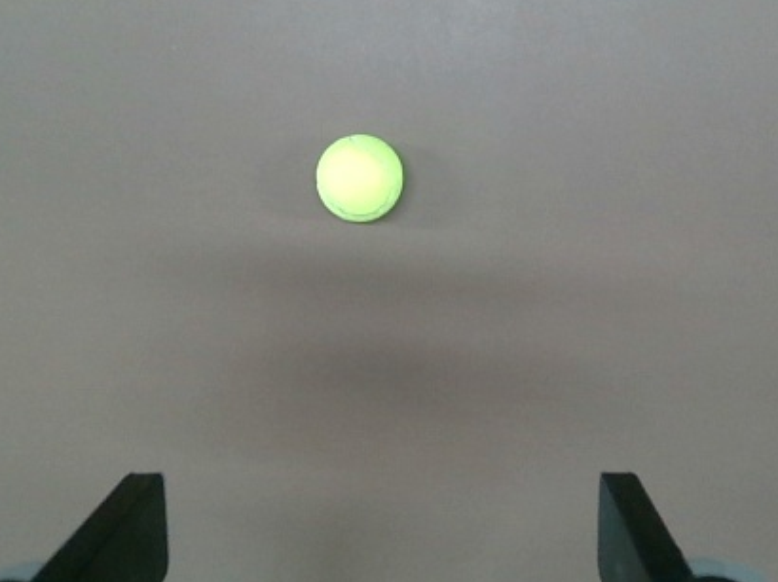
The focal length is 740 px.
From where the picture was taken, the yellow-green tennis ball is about 22 inches away.
